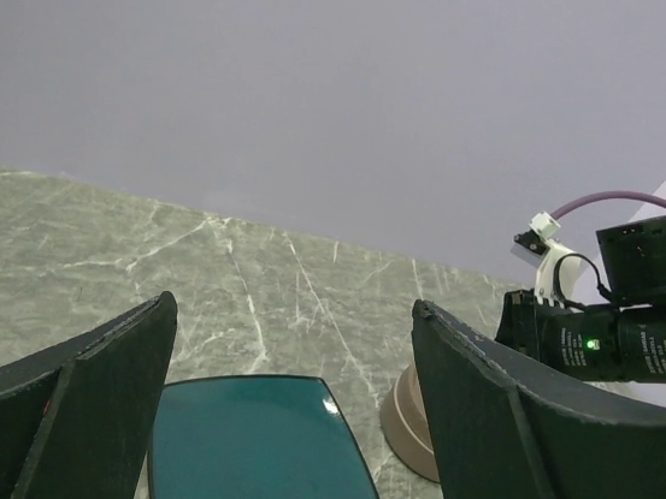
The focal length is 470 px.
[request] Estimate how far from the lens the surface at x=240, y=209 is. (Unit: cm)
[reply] 69.9 centimeters
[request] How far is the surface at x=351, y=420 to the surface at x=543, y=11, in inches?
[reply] 22.3 inches
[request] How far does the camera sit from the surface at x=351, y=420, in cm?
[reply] 48.4 centimeters
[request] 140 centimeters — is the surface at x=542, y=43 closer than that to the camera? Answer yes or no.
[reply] Yes
